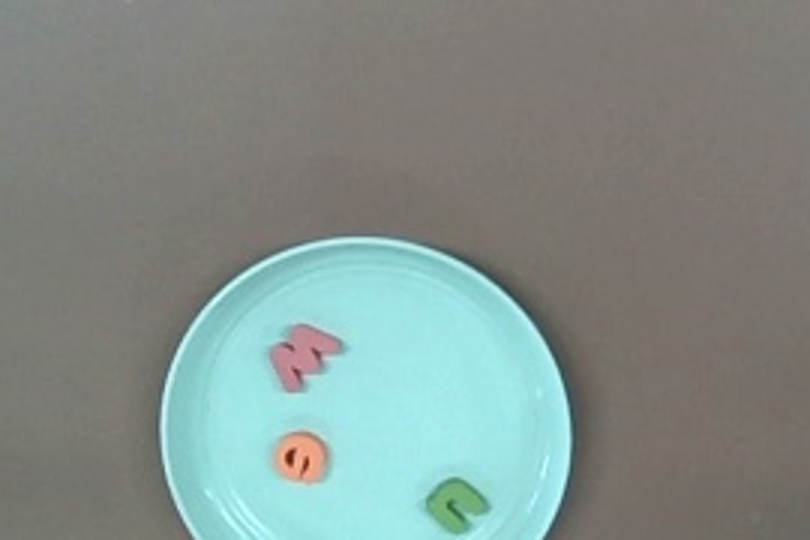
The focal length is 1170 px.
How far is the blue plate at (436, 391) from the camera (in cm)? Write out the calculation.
Real size ≈ 19.9 cm
Opposite edges: (160, 433), (571, 433)
Size in the image = 571 − 160 = 411 px
Depth = focal length × real size / size in the image = 1170 × 19.9 / 411 = 56.6 cm
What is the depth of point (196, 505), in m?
0.573
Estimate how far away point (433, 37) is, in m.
0.552
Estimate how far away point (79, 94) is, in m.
0.561
